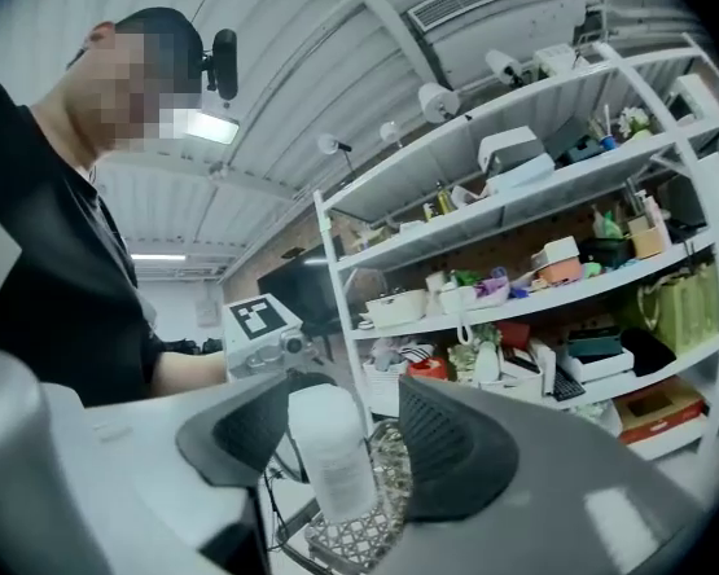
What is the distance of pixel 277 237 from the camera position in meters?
2.663

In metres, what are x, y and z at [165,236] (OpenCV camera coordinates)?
(-3.075, -0.801, 2.215)

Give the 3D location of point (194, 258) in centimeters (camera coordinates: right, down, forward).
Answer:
(-340.2, -58.9, 325.7)

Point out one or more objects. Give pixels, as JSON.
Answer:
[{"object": "container", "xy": [329, 453]}]

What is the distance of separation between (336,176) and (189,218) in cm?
217.5

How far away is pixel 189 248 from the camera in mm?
2661

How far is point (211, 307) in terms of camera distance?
13.125 ft

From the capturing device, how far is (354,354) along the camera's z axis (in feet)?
3.656

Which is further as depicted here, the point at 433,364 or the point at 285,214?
the point at 285,214

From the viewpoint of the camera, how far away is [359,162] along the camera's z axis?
171.9cm

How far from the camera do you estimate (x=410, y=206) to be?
1.438 m

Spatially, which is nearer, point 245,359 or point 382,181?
point 245,359

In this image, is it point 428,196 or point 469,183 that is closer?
point 469,183

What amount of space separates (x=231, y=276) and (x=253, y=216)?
196.2 centimetres

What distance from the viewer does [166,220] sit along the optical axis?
191.3 centimetres

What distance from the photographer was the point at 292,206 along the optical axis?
2266 millimetres

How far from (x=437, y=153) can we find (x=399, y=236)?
1.652 ft

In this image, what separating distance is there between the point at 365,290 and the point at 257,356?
1.639 m
